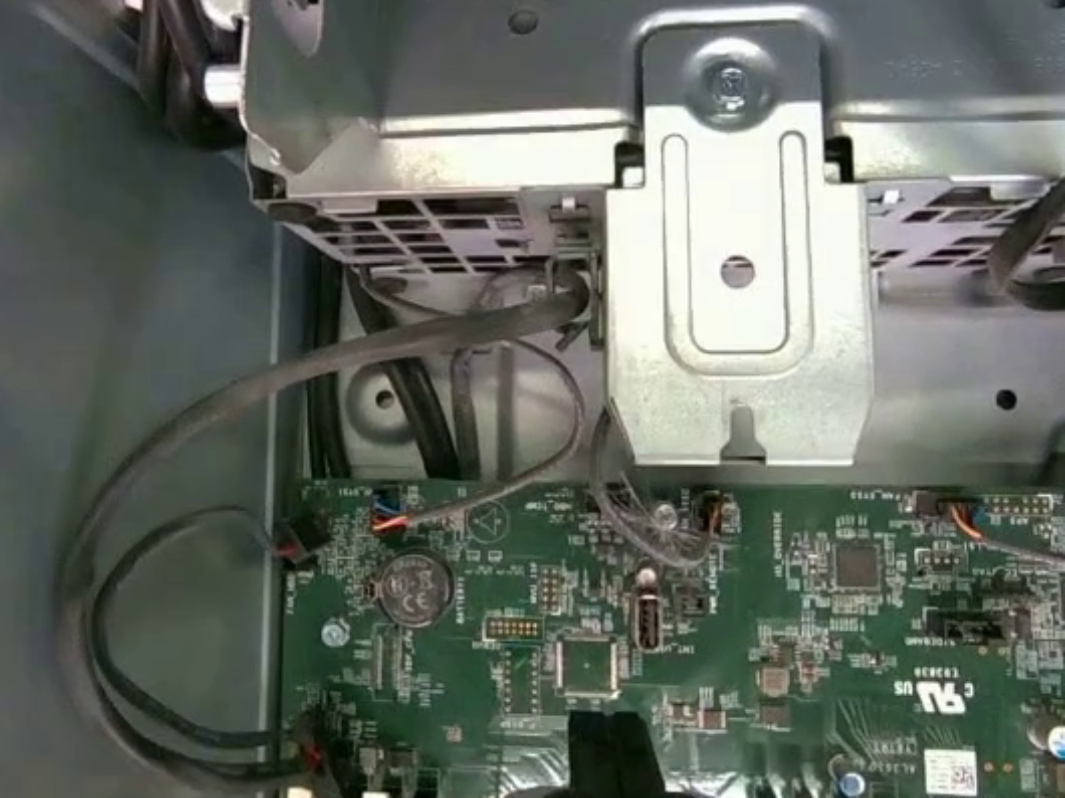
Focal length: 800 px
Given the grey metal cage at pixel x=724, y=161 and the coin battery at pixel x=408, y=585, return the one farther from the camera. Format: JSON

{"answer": "coin battery"}

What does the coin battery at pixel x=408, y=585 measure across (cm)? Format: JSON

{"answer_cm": 2.1}

